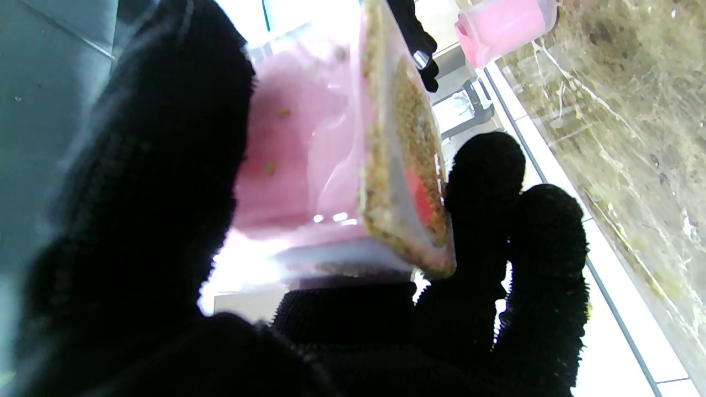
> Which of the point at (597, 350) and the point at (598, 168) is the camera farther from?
the point at (597, 350)
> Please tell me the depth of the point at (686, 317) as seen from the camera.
About 11.7 inches from the camera.
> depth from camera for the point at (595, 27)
That's 9.6 inches.
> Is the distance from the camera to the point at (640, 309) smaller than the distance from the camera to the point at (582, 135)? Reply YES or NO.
NO
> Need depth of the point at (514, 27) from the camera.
12.0 inches, roughly.
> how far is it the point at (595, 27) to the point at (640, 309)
Around 15.9 inches.
